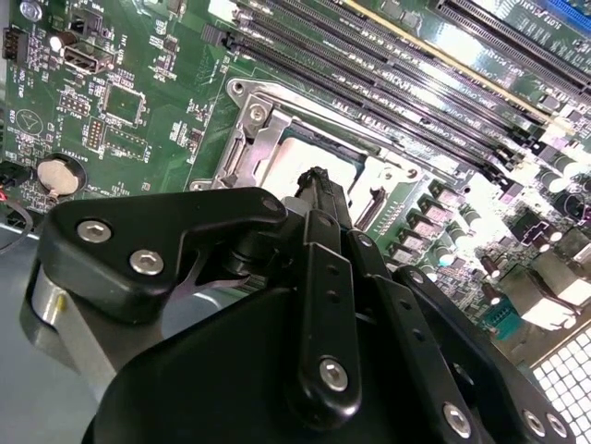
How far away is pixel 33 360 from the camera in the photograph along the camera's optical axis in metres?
0.264

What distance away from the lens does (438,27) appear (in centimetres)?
15.0

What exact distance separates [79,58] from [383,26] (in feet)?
0.409

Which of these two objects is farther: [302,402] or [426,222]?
[426,222]

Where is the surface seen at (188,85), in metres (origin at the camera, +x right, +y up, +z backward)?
(-0.048, 0.060, -0.165)

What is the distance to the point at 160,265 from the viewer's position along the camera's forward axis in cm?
7.5

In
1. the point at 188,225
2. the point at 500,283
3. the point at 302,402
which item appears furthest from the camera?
the point at 500,283

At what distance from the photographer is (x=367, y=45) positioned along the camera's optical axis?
15.2cm

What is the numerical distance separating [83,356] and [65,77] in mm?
145

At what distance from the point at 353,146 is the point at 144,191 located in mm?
111

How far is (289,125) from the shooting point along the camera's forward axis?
0.169 metres

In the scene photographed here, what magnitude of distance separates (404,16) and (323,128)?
0.056 m

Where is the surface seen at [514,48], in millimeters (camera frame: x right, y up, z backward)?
(91, 70, -149)

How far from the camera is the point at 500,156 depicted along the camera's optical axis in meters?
0.174

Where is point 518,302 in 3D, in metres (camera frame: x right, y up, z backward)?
(0.127, -0.047, -0.205)

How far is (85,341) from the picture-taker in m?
0.069

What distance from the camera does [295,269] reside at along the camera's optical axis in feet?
0.330

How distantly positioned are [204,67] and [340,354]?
0.455ft

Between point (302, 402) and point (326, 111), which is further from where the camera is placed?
point (326, 111)

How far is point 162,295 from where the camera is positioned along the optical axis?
0.072m

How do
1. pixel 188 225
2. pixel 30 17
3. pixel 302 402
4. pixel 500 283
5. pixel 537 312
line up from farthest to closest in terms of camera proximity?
pixel 500 283
pixel 537 312
pixel 30 17
pixel 188 225
pixel 302 402

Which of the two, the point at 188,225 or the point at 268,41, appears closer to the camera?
the point at 188,225

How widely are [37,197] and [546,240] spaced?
0.277 meters
